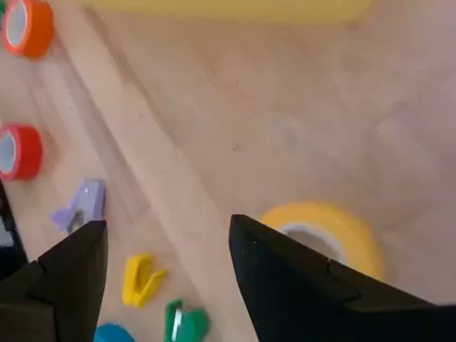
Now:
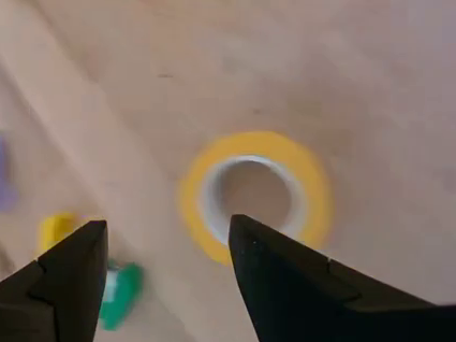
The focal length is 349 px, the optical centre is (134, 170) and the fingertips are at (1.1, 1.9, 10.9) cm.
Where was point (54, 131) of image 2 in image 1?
[144, 184]
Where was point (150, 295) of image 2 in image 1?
[215, 339]
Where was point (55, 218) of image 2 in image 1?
[138, 258]
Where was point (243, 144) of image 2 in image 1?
[297, 213]
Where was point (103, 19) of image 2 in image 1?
[190, 99]
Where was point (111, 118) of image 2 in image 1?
[190, 178]
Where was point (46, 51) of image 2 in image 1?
[144, 120]
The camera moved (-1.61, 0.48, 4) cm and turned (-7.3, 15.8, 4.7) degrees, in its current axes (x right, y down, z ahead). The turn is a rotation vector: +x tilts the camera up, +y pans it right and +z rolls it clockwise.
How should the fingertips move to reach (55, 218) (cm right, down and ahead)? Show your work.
Match in image 1: (138, 258)
Lens distortion: small
With the camera's turn undone = (138, 258) rotated by (7.3, -15.8, -4.7) degrees = (46, 217)
Shift in x = 46 - 55 = -9 px, too small to triangulate
Depth by eye ~ 21.3 cm
Right of the camera = (x - centre x) * depth / focal length = (55 - 134) * 21.3 / 349 = -4.8 cm
Down from the camera = (y - centre y) * depth / focal length = (218 - 170) * 21.3 / 349 = 2.9 cm
Offset = (right, down, depth) - fingertips = (-4.8, 2.9, 21.3) - (1.1, 1.9, 10.9) = (-5.9, 1.0, 10.4) cm
Between the fingers? no
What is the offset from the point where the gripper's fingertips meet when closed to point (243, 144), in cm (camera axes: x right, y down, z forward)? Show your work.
Match in image 1: (297, 213)
Lens distortion: small
With the camera's turn undone = (297, 213) rotated by (7.3, -15.8, -4.7) degrees = (191, 158)
Shift in x = 191 - 243 = -52 px
Pixels from centre = 191 - 134 = 57 px
Depth = (focal length * move right - pixels from centre * move ahead) / shift = (349 * (-1.61) - 57 * 4) / (-52) = (-561.89 - 228) / (-52) = -789.89 / (-52) = 15.2 cm
Right of the camera = (x - centre x) * depth / focal length = (243 - 134) * 15.2 / 349 = 4.7 cm
Down from the camera = (y - centre y) * depth / focal length = (144 - 170) * 15.2 / 349 = -1.1 cm
Offset = (right, down, depth) - fingertips = (4.7, -1.1, 15.2) - (1.1, 1.9, 10.9) = (3.6, -3.0, 4.3) cm
Between the fingers? no
